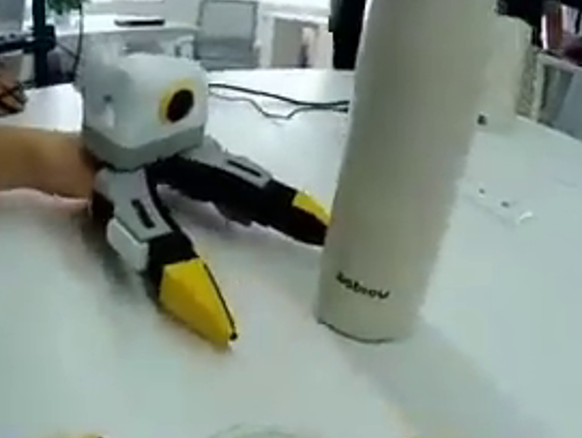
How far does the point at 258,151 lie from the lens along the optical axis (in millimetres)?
507

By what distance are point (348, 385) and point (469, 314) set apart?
0.110 metres

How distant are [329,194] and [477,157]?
0.278 meters

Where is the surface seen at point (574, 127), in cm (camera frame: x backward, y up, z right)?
(-99.0, 24.0, 73.5)

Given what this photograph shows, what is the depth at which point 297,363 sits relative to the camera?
228mm

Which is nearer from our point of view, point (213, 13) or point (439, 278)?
point (439, 278)

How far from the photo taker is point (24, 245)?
287mm

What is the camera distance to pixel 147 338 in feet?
0.752

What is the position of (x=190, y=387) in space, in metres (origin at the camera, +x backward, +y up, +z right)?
(-0.204, -0.081, -0.048)

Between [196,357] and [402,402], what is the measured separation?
0.108 m

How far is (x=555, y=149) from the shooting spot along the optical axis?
71.7cm

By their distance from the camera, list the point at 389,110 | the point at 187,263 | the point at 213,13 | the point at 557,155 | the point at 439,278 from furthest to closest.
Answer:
the point at 213,13 > the point at 557,155 > the point at 439,278 > the point at 187,263 > the point at 389,110

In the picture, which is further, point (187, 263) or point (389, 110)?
point (187, 263)

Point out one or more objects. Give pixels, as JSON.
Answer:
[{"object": "water cup", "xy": [398, 140]}]

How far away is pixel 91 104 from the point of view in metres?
0.263

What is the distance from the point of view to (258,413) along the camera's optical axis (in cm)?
19.7

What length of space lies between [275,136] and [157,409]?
42.1 cm

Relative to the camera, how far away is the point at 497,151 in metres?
0.629
